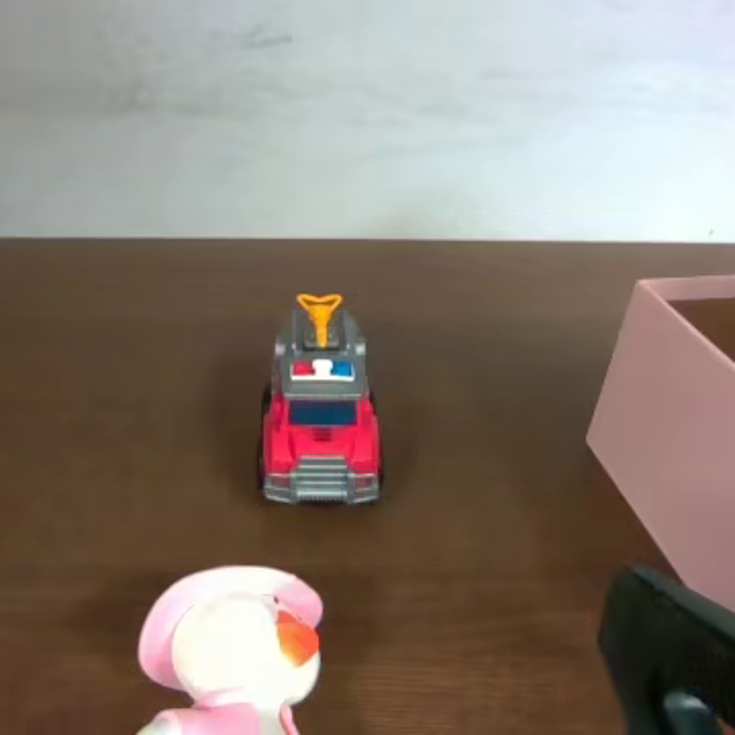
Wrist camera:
| claw alignment to the pink duck toy | 0.8 inches to the left; 4.4 inches down |
| the red toy fire truck left-right relation to gripper | Right |
| approach-axis distance from the gripper tips to the red toy fire truck | 8.2 inches |
